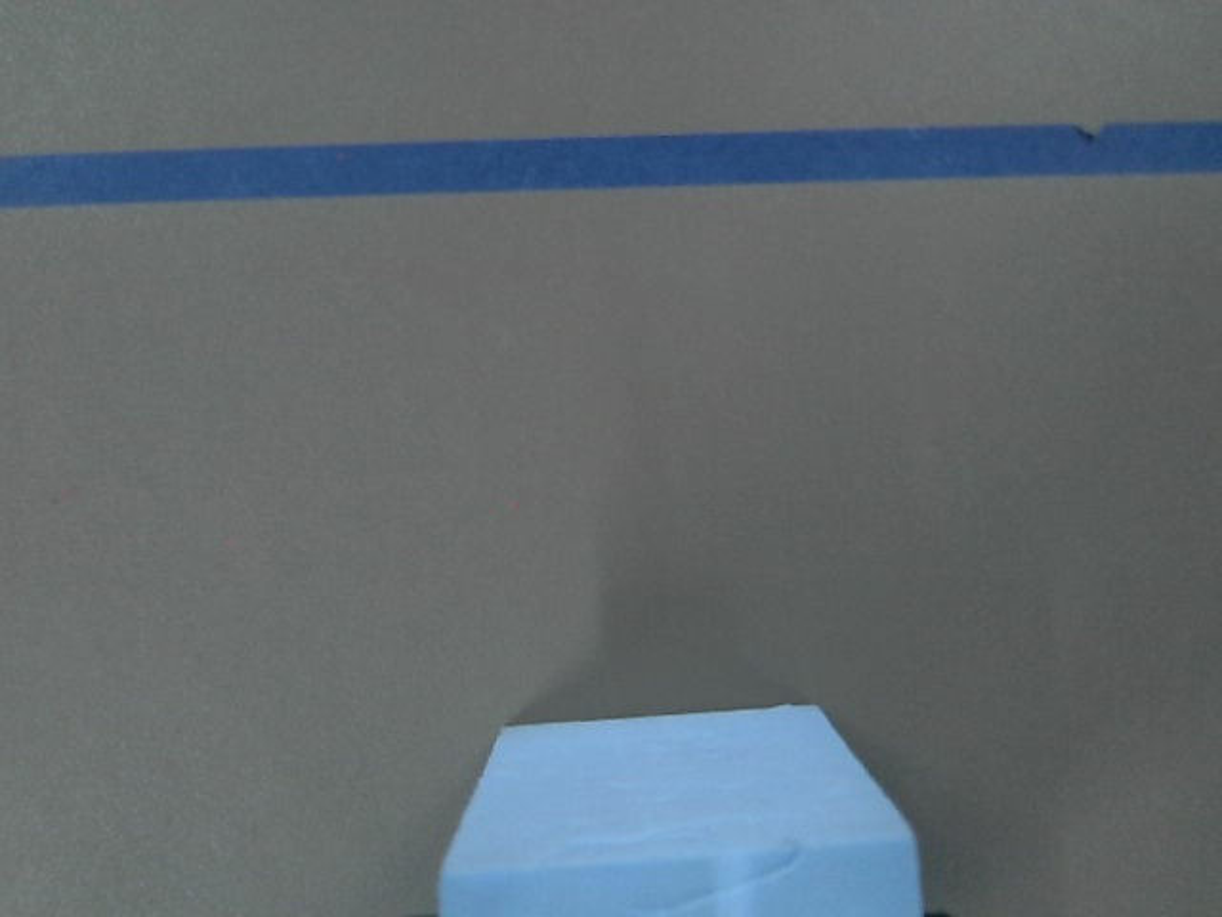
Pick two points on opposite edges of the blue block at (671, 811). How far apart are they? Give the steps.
True size: about 6.3 cm
Opposite edges: (466, 811), (896, 811)
Size in the image = 896 - 466 = 430 px
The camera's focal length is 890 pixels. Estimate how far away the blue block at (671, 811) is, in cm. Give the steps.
Distance = focal length * true size / size in the image = 890 * 6.3 / 430 = 13.0 cm
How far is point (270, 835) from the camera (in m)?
0.175
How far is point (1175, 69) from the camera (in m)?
0.171
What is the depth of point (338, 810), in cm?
17.5
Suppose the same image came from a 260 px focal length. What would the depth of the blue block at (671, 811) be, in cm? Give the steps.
Distance = focal length * true size / size in the image = 260 * 6.3 / 430 = 3.8 cm
